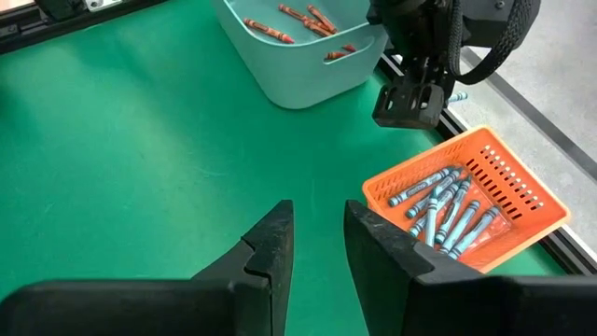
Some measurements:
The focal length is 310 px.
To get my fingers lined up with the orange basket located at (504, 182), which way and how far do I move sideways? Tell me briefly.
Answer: That's 20.1 centimetres to the right.
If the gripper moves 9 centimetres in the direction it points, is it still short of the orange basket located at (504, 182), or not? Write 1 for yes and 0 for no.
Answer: 1
